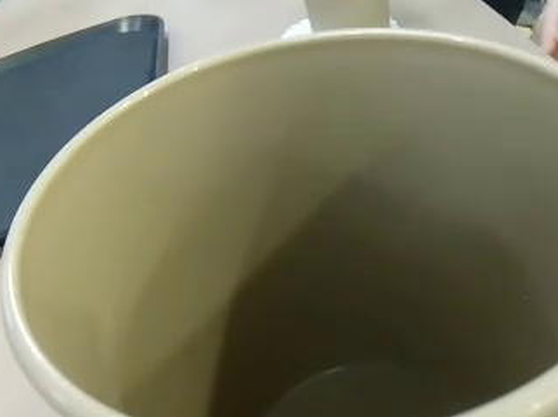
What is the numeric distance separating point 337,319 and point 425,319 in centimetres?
2.0

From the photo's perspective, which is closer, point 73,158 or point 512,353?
point 73,158

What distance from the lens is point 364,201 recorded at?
4.78 inches

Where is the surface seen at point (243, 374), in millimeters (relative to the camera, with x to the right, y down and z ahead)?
(-8, 37, 137)

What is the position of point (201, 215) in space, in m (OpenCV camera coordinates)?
(-0.014, 0.001, 0.114)

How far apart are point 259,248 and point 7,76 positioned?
1.877 feet

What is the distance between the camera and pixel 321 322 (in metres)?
0.14

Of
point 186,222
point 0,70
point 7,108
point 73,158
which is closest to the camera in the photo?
point 73,158

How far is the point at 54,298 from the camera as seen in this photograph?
0.08 metres

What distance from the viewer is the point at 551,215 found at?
3.71 inches

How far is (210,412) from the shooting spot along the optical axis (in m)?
0.13

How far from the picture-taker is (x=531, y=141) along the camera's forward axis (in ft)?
0.30

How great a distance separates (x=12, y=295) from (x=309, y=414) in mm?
95

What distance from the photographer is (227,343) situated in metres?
0.13

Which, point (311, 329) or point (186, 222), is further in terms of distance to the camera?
point (311, 329)

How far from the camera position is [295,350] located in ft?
0.47

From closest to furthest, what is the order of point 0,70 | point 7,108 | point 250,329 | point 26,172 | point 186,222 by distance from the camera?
1. point 186,222
2. point 250,329
3. point 26,172
4. point 7,108
5. point 0,70

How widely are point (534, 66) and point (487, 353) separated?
0.216 ft

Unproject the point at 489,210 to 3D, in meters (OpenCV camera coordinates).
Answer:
(0.037, 0.000, 0.107)

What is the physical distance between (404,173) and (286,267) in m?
0.03

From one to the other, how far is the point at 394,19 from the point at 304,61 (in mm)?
443

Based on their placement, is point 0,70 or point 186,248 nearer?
point 186,248

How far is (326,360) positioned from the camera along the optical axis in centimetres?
14.9
